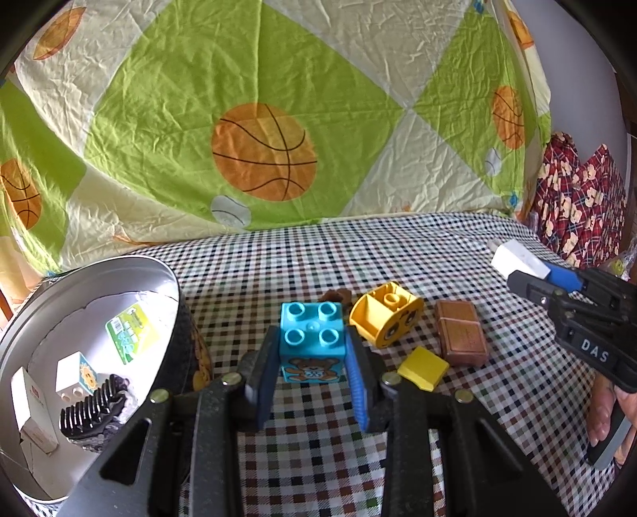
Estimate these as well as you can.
1. 0.5 m — is the point at column 356, row 158 closer than that to the camera?
(A) Yes
(B) No
(A) Yes
2. Which is further off, the point at column 326, row 132 or the point at column 320, row 421?
(A) the point at column 320, row 421
(B) the point at column 326, row 132
(B) the point at column 326, row 132
3. What is the distance between the camera and the point at column 380, row 361?
(A) 0.060 m
(B) 0.091 m
(C) 0.039 m
(B) 0.091 m
4. distance from the point at column 365, row 103 to the point at column 320, row 421?
(A) 0.401 m
(B) 0.254 m
(A) 0.401 m
5. Checking: how far is the point at column 356, row 158 from the point at column 326, row 132?
(A) 0.068 m
(B) 0.035 m
(C) 0.132 m
(A) 0.068 m
6. distance camera the point at column 365, row 103
(A) 0.034 m
(B) 0.146 m
(C) 0.071 m
(D) 0.303 m
(D) 0.303 m
7. Camera-to-point at column 304, row 102 range?
(A) 0.285 m
(B) 0.080 m
(C) 0.151 m
(D) 0.043 m
(A) 0.285 m
